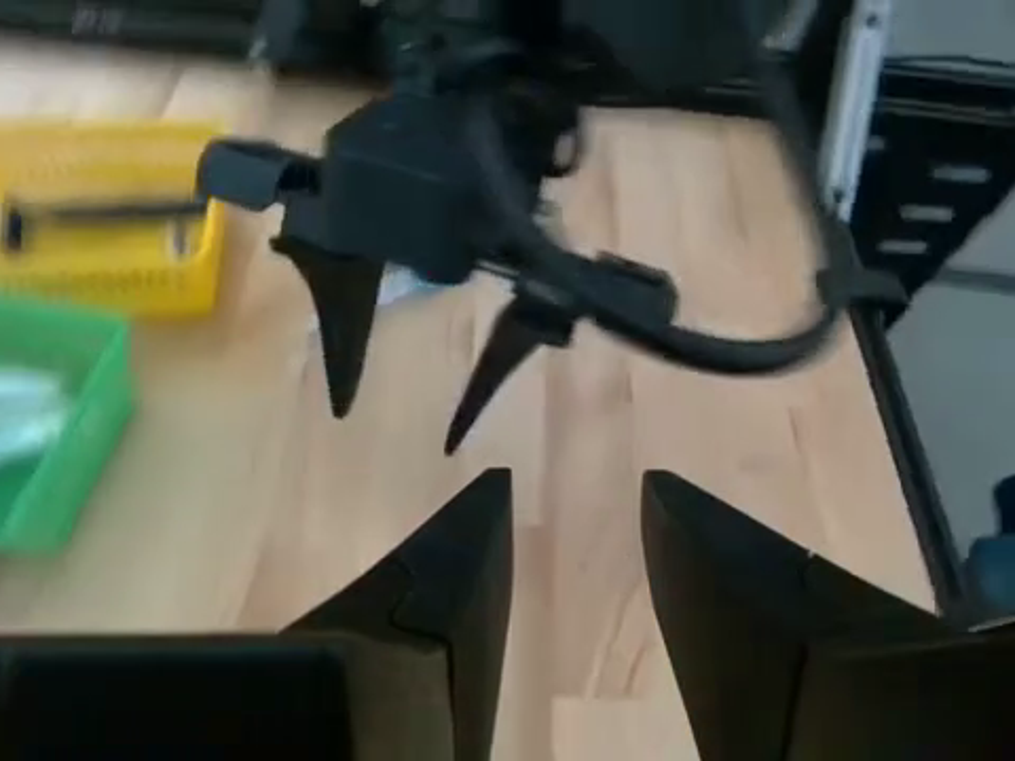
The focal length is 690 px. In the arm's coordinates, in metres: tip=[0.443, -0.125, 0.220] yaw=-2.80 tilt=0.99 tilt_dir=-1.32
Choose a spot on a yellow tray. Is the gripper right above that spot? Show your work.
Yellow tray: pixel (111, 265)
Going straight down, the gripper lands at: (474, 742)
Gap right in the image ≈ -0.197 m
Gap up in the image ≈ 0.203 m
Image right, in the arm's axes = (cos(yaw), sin(yaw)) = (cos(-2.80), sin(-2.80)) = (-0.942, -0.335)
Image up, in the arm's axes = (-sin(yaw), cos(yaw)) = (0.335, -0.942)
Move = gap right × image right + gap up × image up = -0.197 × (-0.942, -0.335) + 0.203 × (0.335, -0.942) = (0.254, -0.125) m
Goal = tip + move = (0.443, -0.125) + (0.254, -0.125) = (0.697, -0.250) m
Distance to move = √(0.254² + (-0.125)²) = 0.283 m
Lined up (within 0.02 m)? 0.283 ≥ 0.02, so no
